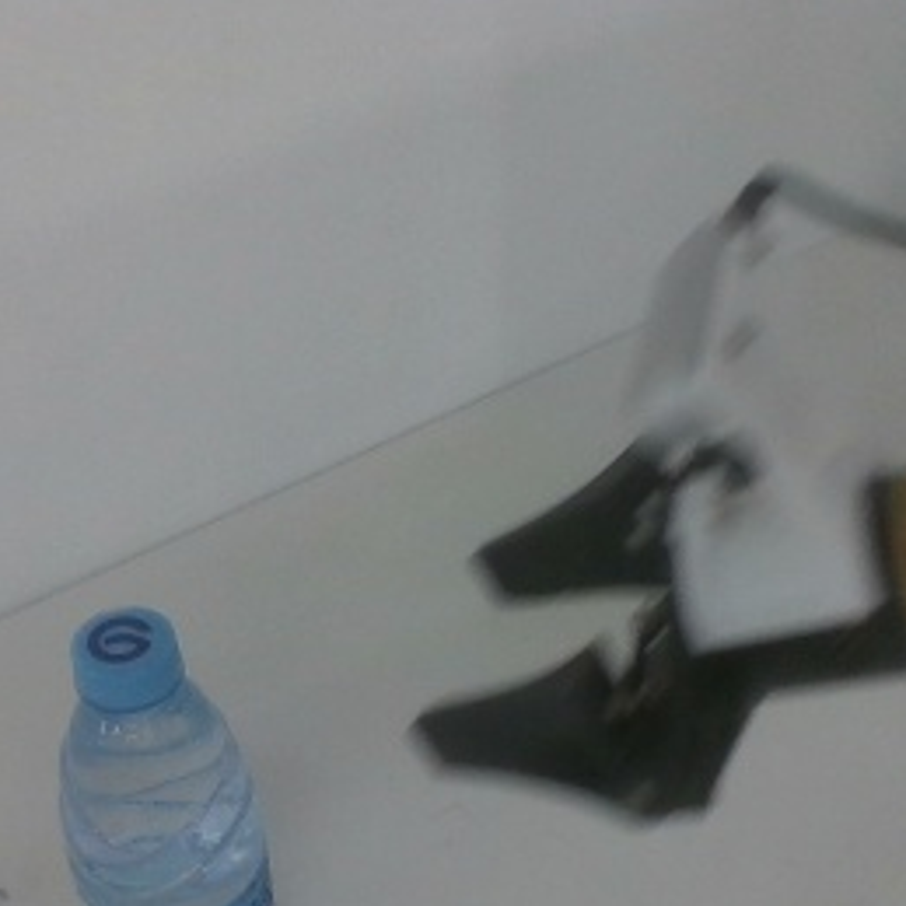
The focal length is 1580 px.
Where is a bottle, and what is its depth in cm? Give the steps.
Position in the image: (159, 799)
Opposite edges: (66, 829), (254, 789)
Span in pixels = √((254 − 66)² + (829 − 789)²) = 192 px
Real span ≈ 6.1 cm
Distance = focal length × real span ÷ span in pixels = 1580 × 6.1 ÷ 192 = 50.2 cm
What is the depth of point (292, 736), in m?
0.660
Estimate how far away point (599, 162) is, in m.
0.776
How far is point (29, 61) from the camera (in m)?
0.572
